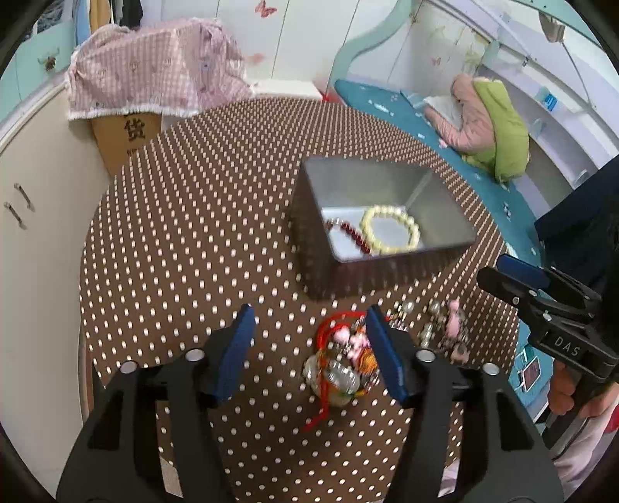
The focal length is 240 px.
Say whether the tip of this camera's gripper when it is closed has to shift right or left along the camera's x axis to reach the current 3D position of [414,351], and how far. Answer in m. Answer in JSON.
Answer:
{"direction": "right", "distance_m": 0.038}

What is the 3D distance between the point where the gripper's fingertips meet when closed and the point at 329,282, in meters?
0.031

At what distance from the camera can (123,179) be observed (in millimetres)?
213

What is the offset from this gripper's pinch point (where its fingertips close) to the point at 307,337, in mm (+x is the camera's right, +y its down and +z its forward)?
(-1, 31, 39)

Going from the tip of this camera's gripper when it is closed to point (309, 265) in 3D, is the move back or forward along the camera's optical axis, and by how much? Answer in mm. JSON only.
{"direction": "forward", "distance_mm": 49}

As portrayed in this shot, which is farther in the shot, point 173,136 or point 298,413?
point 173,136

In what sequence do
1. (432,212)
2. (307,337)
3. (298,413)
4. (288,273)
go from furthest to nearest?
(432,212)
(288,273)
(307,337)
(298,413)

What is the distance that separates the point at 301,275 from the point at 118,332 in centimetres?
16.4

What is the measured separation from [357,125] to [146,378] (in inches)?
16.91

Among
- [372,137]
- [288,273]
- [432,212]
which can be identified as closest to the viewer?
[288,273]

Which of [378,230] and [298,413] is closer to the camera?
[298,413]

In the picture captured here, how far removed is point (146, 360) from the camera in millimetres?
131

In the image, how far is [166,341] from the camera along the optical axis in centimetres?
14.3

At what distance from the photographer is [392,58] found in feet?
3.772

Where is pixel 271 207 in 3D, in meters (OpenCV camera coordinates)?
(-0.037, -0.041, 0.229)

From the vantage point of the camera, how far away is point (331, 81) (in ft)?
4.194

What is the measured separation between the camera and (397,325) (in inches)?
7.34

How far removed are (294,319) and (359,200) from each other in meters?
0.135

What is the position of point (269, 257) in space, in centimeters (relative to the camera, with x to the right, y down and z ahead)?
(-3.5, 0.6, 20.0)

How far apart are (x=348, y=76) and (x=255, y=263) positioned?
63.31 inches

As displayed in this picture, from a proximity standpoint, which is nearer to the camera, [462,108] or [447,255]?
[447,255]

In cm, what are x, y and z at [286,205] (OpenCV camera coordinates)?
(-2.4, -4.4, 23.7)

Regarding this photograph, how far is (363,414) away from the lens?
145 mm

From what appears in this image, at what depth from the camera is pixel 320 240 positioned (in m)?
0.151

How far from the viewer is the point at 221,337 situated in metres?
0.078

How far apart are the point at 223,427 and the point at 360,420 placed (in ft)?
0.326

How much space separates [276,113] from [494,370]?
1.319ft
